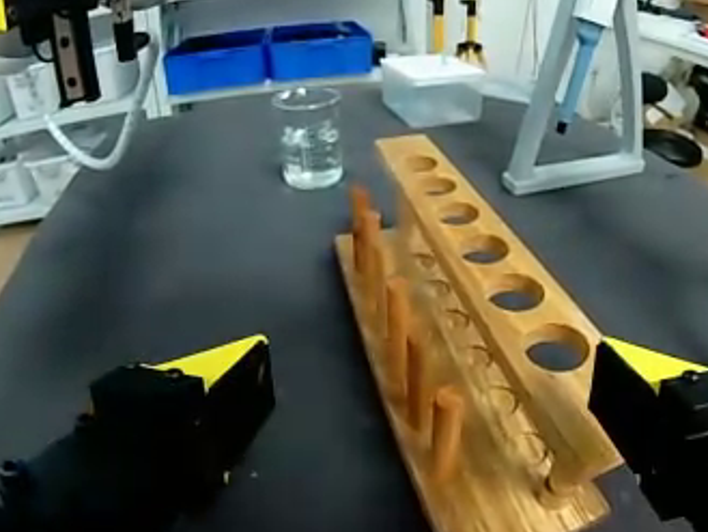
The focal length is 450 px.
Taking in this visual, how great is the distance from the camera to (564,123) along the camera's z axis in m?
0.301

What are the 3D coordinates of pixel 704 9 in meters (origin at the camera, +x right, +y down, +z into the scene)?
(2.357, -1.677, 2.026)

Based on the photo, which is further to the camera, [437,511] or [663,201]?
[663,201]

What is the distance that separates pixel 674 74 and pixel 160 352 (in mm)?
3429

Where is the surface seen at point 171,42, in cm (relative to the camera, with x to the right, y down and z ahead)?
(-89.0, -97.0, 179.6)

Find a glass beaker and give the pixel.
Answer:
[310,138]

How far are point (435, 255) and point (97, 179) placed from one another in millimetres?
454

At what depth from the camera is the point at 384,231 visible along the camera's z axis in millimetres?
328

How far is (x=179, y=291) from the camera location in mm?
311

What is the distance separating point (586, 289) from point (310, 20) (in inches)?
87.40

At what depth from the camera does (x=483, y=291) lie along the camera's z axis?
0.536ft

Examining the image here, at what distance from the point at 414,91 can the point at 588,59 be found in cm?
26.8

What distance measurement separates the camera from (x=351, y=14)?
2.075 m

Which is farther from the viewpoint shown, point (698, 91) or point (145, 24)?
point (698, 91)

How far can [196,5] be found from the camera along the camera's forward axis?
6.289 ft

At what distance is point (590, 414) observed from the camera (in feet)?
0.370

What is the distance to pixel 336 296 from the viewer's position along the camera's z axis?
300 mm

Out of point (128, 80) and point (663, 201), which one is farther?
point (128, 80)
